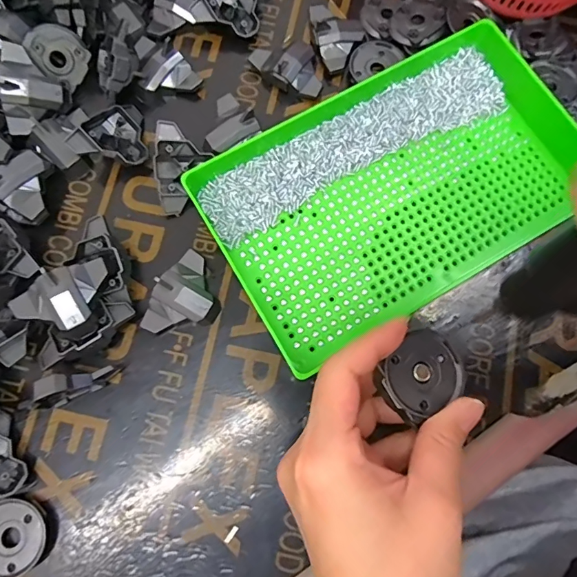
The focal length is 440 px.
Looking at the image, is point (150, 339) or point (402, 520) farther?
point (150, 339)

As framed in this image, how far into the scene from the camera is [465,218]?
0.301 metres

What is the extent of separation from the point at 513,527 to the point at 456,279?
174 millimetres

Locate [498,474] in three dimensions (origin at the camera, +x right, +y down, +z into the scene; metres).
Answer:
(0.130, 0.115, 0.269)

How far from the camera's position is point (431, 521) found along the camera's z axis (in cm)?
17.3

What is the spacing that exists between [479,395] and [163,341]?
211mm

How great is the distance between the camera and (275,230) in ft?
0.972

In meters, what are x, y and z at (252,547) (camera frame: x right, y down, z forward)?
(-0.022, 0.156, 0.263)

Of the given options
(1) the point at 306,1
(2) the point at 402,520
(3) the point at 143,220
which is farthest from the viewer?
(1) the point at 306,1

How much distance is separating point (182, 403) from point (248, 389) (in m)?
0.043

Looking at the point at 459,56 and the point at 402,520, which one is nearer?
the point at 402,520

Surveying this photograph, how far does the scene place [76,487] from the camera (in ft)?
0.885

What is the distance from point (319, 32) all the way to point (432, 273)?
0.202m

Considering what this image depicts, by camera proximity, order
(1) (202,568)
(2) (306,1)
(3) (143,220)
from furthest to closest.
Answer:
1. (2) (306,1)
2. (3) (143,220)
3. (1) (202,568)

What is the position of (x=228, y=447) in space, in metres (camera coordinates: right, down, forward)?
(-0.038, 0.100, 0.274)

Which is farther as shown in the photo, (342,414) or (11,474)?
(11,474)

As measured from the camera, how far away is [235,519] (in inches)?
10.47

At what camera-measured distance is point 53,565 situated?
0.259 metres

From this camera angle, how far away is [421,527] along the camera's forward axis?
0.171 metres

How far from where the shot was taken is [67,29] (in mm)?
312

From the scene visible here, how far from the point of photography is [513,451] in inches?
10.74

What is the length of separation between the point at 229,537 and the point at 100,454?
9.6cm

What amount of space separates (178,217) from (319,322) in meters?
0.126
